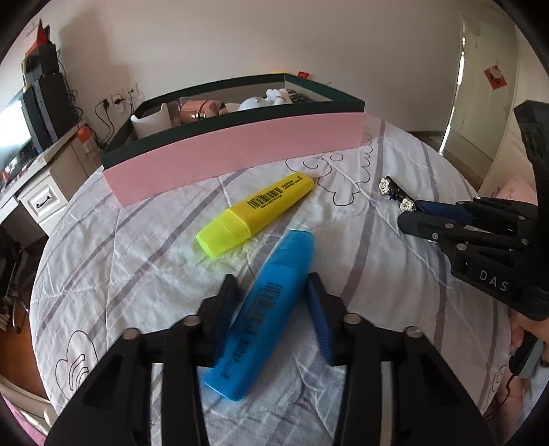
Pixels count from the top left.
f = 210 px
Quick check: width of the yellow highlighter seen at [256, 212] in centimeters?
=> about 2.5 cm
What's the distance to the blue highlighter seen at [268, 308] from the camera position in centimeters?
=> about 9.6 cm
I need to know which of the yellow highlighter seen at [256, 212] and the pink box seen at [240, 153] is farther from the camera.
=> the pink box
